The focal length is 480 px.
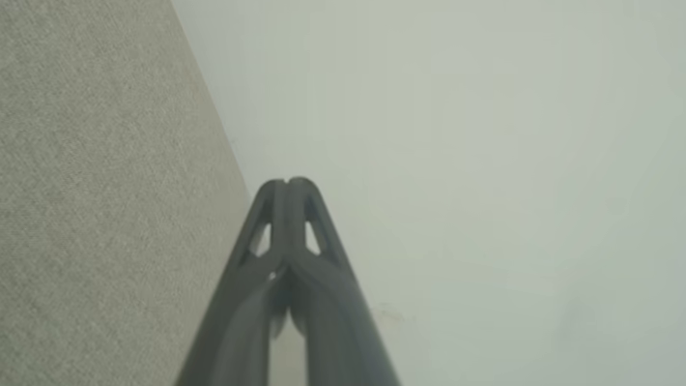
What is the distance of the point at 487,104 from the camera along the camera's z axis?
0.662 m

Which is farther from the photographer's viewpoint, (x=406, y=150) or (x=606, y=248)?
(x=606, y=248)

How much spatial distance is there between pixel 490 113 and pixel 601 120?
15.9 centimetres

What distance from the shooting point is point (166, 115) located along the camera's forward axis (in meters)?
0.319

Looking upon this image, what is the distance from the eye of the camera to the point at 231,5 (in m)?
0.559

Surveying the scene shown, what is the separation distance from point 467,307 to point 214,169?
0.690 metres

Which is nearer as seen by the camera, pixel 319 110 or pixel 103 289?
pixel 103 289

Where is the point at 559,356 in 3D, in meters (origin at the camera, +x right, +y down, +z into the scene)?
(0.449, 0.338, 1.048)

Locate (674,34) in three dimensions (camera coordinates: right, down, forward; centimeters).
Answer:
(41.7, -20.0, 60.9)

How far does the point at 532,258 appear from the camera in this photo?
2.837ft

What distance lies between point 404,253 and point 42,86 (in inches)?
27.69

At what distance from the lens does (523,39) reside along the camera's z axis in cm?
60.5

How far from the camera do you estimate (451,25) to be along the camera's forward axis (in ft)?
1.926

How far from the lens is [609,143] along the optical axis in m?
0.715

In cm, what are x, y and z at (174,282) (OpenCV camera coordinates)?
(-10.6, 5.5, 29.5)

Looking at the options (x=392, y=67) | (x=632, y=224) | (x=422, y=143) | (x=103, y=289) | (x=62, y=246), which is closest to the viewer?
(x=62, y=246)

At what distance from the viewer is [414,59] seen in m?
0.614

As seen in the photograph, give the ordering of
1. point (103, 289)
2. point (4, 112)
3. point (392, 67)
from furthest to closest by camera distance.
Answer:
point (392, 67) → point (103, 289) → point (4, 112)

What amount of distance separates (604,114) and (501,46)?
0.193m

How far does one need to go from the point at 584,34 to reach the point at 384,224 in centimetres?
39.6

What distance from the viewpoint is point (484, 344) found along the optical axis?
102.2cm

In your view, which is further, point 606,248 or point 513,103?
point 606,248

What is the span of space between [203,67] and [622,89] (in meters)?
0.564
